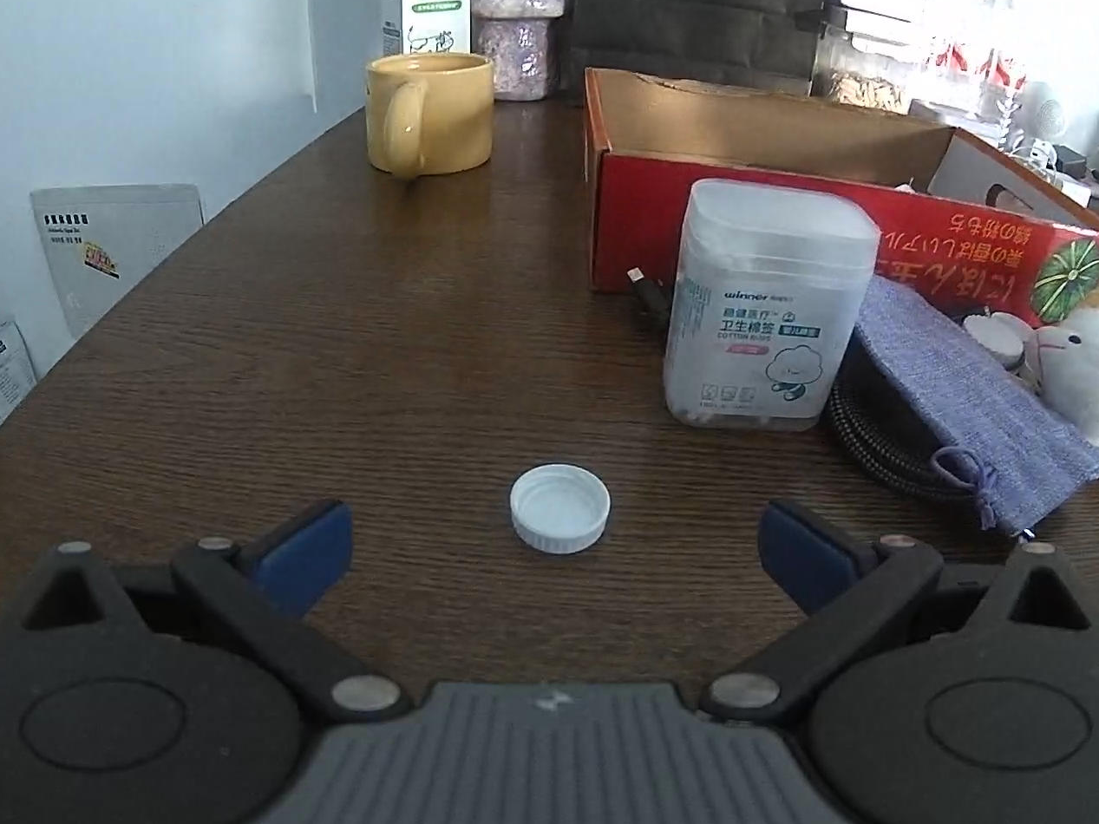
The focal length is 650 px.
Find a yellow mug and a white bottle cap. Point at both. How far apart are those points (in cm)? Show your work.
Yellow mug: at (428, 107), depth ≈ 41.2 cm
White bottle cap: at (559, 503), depth ≈ 19.2 cm
Offset in the image plane ≈ 22.6 cm
Depth offset = 41.2 − 19.2 = 22.0 cm
Straight-line distance = √(offset in the image plane² + depth offset²) = √(22.6² + 22.0²) = 31.5 cm
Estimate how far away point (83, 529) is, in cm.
17.4
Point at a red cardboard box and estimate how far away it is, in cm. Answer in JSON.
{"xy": [983, 233], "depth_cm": 28.2}
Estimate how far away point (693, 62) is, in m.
0.613
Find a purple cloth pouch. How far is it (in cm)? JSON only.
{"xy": [1006, 448], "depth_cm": 18.7}
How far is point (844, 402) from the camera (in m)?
0.230
